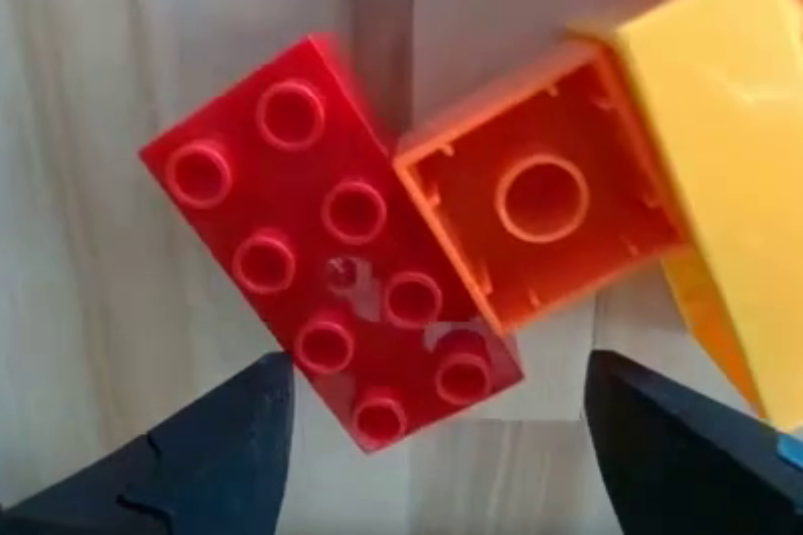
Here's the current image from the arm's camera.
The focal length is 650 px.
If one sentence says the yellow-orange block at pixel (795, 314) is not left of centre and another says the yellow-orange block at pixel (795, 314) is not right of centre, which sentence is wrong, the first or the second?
The second.

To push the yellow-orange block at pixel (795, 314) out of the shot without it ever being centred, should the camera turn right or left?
Left.

